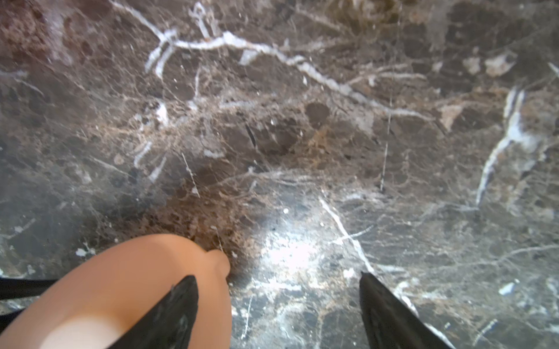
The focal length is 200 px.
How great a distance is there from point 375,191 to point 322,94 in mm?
74

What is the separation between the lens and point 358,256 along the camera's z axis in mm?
153

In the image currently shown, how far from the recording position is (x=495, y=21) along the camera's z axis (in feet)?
0.381

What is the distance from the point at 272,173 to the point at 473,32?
0.148 m

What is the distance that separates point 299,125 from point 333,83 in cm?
3.4

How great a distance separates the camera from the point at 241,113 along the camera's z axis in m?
0.141

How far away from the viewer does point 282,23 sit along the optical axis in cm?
12.7

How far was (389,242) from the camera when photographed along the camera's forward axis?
148 mm

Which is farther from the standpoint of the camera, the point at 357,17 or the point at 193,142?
the point at 193,142

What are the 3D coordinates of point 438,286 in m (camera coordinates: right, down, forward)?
(0.122, 0.080, 0.151)

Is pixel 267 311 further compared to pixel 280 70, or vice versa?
pixel 267 311

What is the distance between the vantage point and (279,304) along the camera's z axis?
0.168 meters

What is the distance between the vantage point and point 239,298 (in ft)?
0.562

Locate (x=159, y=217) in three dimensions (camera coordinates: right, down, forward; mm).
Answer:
(-101, 33, 163)

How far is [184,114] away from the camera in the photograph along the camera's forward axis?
0.476ft

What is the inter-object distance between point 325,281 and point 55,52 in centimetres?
26.5

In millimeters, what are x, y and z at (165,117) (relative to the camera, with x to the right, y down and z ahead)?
(-86, -40, 147)

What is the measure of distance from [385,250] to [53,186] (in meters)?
0.279

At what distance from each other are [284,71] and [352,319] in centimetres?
18.9

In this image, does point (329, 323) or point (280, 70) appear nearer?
point (280, 70)

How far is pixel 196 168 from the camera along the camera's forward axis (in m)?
0.152
